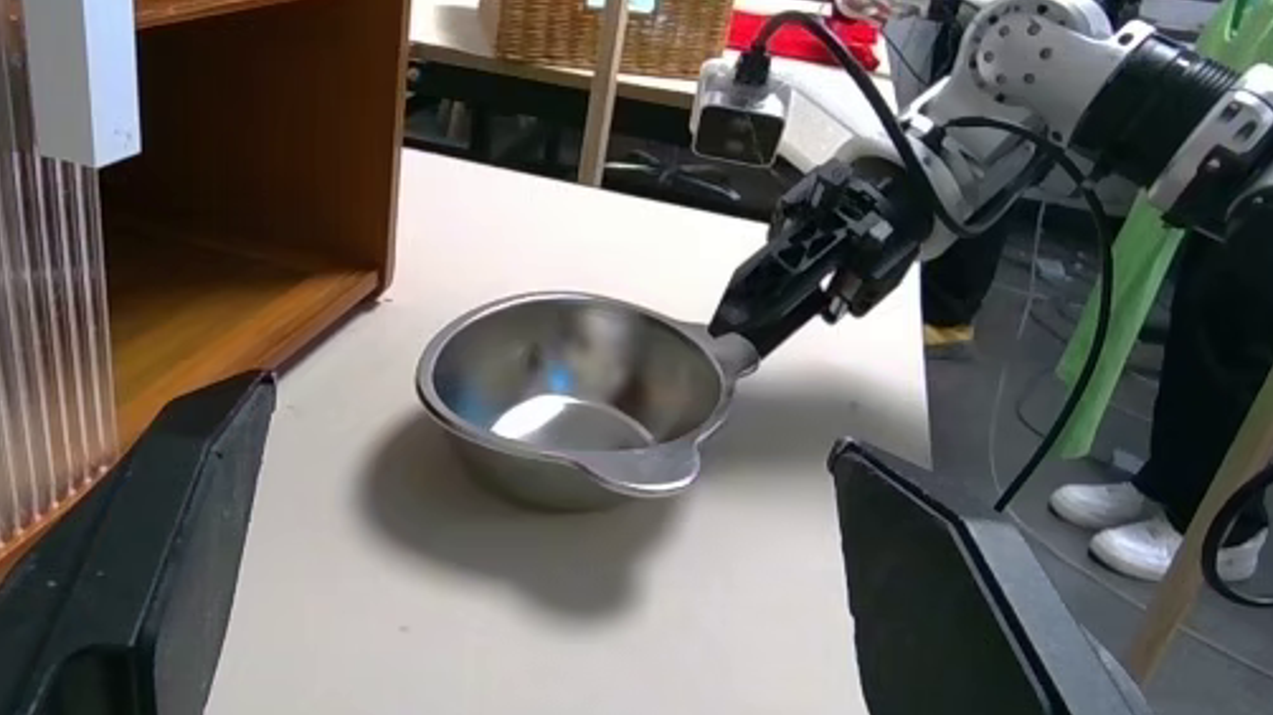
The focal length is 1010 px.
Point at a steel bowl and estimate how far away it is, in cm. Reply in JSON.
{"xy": [579, 399], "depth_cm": 44.6}
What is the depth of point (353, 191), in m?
0.489
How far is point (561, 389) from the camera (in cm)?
44.7
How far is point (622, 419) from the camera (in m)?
0.437
